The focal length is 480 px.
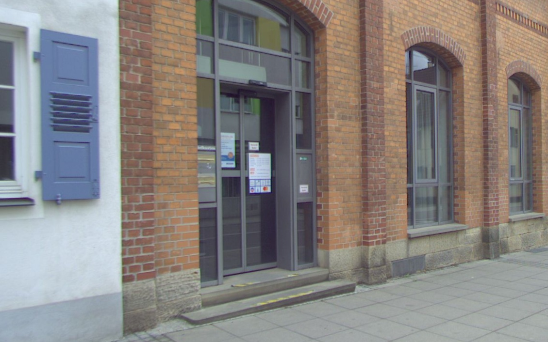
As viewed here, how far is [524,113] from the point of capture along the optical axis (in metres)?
10.4

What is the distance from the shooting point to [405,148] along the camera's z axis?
832 cm

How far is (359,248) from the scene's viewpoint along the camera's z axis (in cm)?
669

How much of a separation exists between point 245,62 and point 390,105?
7.50 feet

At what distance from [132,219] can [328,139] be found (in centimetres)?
281

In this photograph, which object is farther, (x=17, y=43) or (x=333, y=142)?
(x=333, y=142)

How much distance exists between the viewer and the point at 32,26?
4.16 meters

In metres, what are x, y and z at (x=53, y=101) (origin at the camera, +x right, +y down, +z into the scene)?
(-1.77, -0.55, 4.19)

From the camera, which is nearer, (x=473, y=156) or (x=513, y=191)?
(x=473, y=156)

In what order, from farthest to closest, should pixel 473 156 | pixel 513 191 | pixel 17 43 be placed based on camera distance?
pixel 513 191
pixel 473 156
pixel 17 43

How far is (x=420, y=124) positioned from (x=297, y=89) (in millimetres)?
3192

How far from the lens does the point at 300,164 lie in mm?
6410

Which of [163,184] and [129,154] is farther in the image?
[163,184]

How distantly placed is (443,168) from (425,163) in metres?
0.46

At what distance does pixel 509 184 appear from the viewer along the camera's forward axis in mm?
9775

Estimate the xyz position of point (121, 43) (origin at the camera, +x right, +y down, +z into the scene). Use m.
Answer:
(-1.37, -1.12, 4.64)

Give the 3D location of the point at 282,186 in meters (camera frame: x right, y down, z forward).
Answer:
(0.13, 0.20, 6.49)

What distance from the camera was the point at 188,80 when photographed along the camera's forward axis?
5.18 metres

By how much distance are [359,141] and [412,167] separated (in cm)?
163

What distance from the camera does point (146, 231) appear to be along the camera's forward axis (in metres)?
4.71

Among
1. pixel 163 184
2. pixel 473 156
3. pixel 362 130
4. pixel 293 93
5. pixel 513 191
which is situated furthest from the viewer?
pixel 513 191

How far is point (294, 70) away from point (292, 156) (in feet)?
3.58

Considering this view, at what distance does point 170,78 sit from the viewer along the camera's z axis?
5.07 m
